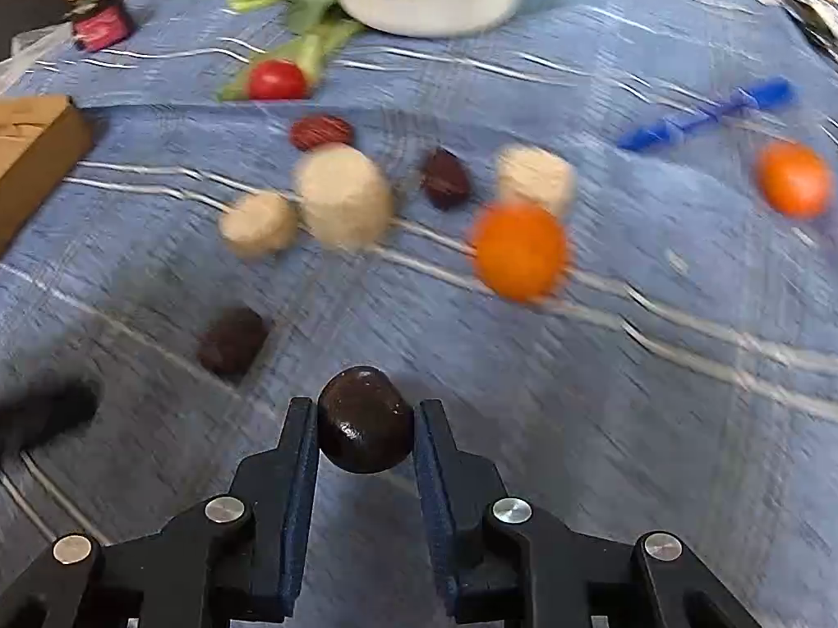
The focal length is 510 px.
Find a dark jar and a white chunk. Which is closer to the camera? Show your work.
Dark jar: at (100, 20), depth ≈ 40.0 cm
White chunk: at (347, 199), depth ≈ 16.9 cm
Depths: 16.9 < 40.0
Closer to the camera: white chunk
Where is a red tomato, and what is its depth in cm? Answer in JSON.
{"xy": [278, 80], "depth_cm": 24.6}
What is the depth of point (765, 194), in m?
0.154
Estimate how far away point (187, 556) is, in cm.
6.5
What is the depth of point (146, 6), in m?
0.472
